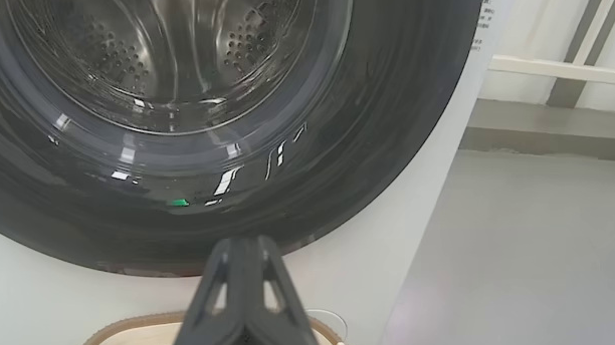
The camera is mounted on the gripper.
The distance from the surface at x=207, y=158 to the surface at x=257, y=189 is 64 mm.
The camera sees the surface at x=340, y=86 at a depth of 431 mm.
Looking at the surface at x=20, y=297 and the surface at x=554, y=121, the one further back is the surface at x=554, y=121.
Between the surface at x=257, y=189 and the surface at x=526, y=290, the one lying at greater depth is the surface at x=526, y=290.
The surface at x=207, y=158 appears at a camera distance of 477 mm.
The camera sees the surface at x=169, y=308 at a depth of 535 mm.
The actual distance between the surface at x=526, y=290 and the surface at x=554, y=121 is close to 900 mm.
